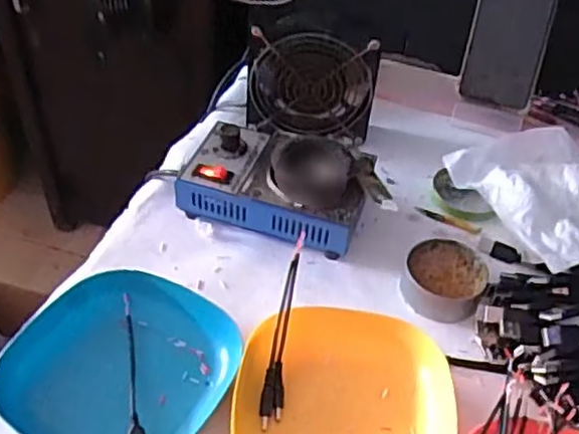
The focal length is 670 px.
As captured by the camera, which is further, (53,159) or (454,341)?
(53,159)

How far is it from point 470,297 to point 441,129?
0.236 meters

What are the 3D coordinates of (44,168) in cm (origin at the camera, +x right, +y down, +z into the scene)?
(-42.3, -8.4, 117.8)

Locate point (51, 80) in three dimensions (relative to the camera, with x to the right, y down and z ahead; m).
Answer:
(-0.362, -0.208, 1.037)

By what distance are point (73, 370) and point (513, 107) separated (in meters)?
0.479

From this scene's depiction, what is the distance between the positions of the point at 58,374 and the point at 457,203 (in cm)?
36.5

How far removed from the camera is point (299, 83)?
62.8 centimetres

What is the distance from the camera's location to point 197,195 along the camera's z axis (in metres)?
0.557

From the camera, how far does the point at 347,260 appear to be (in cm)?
56.3

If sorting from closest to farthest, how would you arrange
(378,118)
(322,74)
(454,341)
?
(454,341), (322,74), (378,118)

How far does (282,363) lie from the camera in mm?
475

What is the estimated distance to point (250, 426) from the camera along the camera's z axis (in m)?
0.436

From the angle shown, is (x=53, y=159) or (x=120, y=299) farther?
(x=53, y=159)

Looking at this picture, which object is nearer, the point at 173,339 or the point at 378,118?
the point at 173,339

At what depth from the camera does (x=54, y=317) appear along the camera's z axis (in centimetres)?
46.9

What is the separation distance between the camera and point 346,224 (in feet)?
1.743

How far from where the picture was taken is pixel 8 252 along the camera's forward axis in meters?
1.264

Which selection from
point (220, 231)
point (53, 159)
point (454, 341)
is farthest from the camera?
point (53, 159)

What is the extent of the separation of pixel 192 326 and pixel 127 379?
58 mm

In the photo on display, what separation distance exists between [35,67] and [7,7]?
96mm

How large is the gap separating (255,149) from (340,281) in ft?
0.464

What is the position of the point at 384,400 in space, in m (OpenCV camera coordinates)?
(0.065, 0.126, 0.460)

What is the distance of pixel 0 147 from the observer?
123.3 cm
